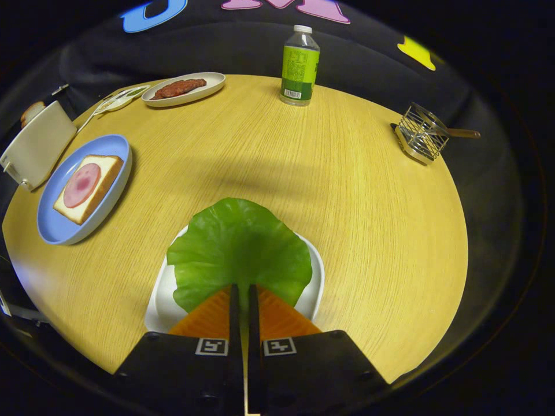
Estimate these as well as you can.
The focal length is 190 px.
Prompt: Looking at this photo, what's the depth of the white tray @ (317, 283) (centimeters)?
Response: 15

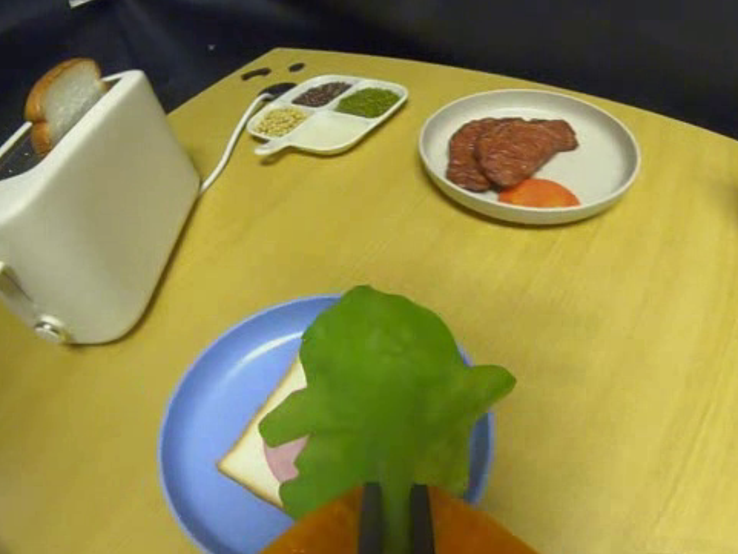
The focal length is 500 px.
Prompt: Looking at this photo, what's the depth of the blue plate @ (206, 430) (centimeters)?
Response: 30

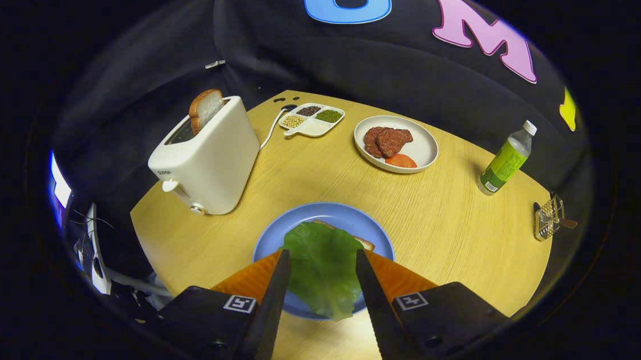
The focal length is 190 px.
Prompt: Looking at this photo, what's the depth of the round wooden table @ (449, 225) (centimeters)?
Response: 27

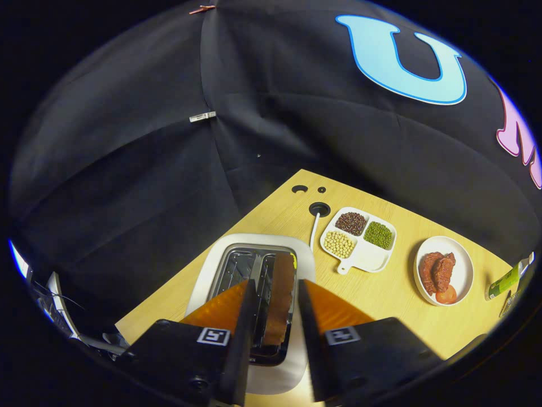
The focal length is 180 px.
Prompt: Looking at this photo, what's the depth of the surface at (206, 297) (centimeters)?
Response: 15

